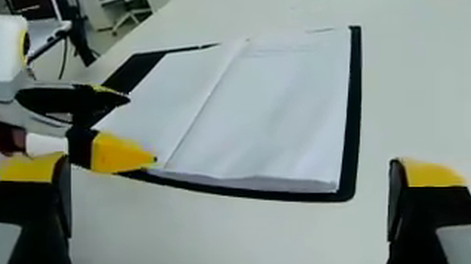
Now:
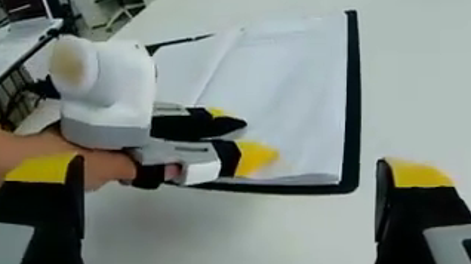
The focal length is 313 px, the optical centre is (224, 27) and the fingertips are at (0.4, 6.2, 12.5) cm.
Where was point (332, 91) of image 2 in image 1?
[333, 102]
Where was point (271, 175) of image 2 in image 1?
[271, 181]
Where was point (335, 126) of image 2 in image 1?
[335, 136]
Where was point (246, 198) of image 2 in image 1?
[246, 202]
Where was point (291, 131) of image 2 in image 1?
[291, 139]
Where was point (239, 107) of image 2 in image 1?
[242, 114]
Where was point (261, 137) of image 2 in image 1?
[262, 144]
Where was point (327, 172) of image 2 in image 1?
[325, 180]
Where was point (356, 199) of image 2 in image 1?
[352, 206]
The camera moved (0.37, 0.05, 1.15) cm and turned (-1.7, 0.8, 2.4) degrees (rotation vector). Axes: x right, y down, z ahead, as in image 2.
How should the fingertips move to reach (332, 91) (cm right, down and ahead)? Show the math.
Match in image 1: (333, 102)
Lens distortion: small
Corrected for the turn = (333, 102) rotated by (1.7, -0.8, -2.4) degrees = (330, 87)
Disparity in y = 87 − 91 = -4 px, too small to triangulate
Estimated depth ≈ 31.8 cm
Right of the camera ≈ 11.6 cm
Down from the camera ≈ 6.8 cm
Offset = (right, down, depth) − fingertips = (11.6, 6.8, 31.8) − (0.4, 6.2, 12.5) = (11.2, 0.6, 19.3) cm
Is that point where the fingertips would close? no
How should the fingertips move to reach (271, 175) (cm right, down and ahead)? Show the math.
Match in image 1: (271, 181)
Lens distortion: too large to triangulate
Estimated depth ≈ 25.2 cm
Right of the camera ≈ 4.2 cm
Down from the camera ≈ 13.0 cm
Offset = (right, down, depth) − fingertips = (4.2, 13.0, 25.2) − (0.4, 6.2, 12.5) = (3.8, 6.8, 12.7) cm
Is that point where the fingertips would close? no
